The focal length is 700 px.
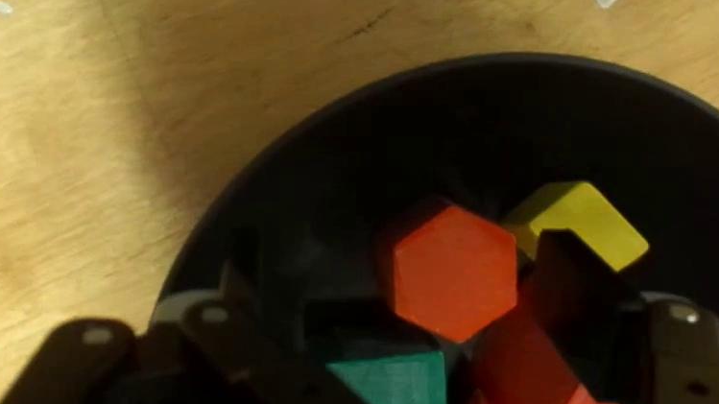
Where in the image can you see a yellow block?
[587, 223]

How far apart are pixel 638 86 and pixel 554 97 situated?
2.3 centimetres

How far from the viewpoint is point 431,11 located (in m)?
0.219

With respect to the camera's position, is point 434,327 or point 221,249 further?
point 434,327

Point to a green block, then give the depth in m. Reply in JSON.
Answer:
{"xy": [398, 387], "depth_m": 0.201}

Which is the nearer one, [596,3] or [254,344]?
[254,344]

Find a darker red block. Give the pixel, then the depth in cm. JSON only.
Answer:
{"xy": [520, 369], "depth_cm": 21.4}

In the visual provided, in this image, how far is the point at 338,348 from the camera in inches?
8.64

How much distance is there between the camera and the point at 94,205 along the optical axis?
0.213 m

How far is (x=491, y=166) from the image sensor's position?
216 millimetres

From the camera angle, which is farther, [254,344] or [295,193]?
[295,193]

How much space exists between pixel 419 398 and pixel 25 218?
13.2 cm

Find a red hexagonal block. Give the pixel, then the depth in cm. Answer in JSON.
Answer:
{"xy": [454, 274], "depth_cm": 19.7}

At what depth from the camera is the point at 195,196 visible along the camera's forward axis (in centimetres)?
21.7

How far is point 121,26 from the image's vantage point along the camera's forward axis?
0.206 meters

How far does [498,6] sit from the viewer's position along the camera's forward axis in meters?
0.221

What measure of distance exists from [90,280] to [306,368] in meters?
0.143

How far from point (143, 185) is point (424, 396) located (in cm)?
10.6

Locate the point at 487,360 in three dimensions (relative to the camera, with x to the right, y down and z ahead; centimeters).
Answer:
(4.0, 5.0, 22.7)

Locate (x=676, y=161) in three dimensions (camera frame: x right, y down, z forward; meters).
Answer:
(0.082, -0.010, 0.194)

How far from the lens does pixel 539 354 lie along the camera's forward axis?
21.0cm
